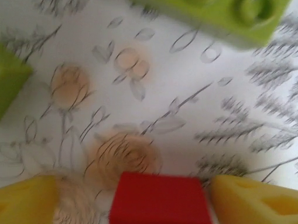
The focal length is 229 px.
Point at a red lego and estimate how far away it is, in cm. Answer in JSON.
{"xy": [159, 209], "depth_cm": 7.3}
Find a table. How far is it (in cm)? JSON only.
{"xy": [189, 124], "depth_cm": 9.0}
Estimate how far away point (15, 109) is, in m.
0.097
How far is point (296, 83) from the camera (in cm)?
8.3
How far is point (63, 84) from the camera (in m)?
0.093
